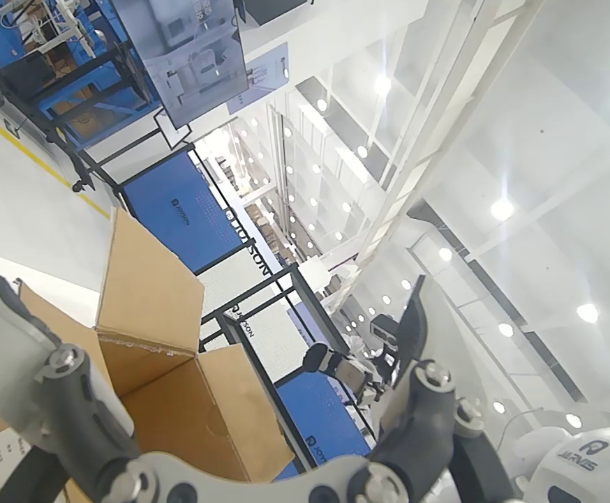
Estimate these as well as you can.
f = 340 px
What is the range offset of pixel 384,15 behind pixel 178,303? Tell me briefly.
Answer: It's 3.61m deeper.
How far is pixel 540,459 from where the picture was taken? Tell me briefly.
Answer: That's 0.55m.
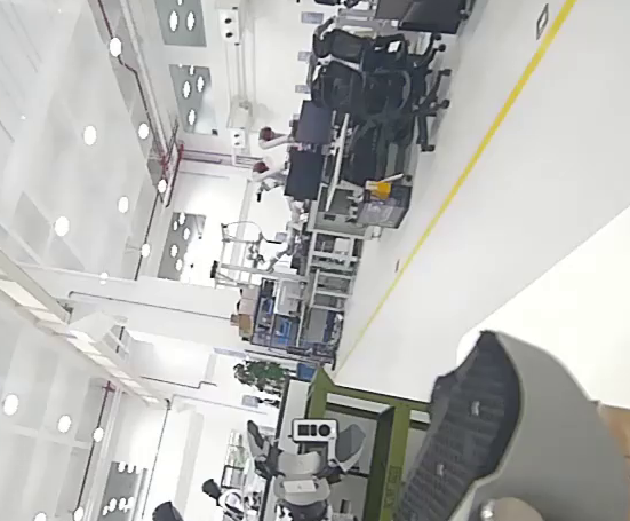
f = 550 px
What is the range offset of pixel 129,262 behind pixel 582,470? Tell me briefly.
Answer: It's 6.86m deeper.
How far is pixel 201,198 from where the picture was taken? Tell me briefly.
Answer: That's 7.04m.
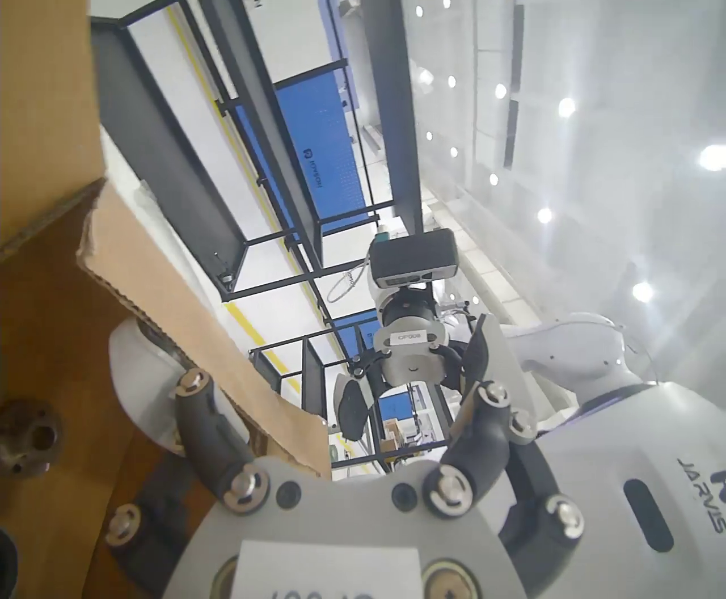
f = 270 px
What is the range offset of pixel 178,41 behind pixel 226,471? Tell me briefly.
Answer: It's 1.76m deeper.
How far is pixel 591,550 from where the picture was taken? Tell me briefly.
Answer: That's 0.25m.
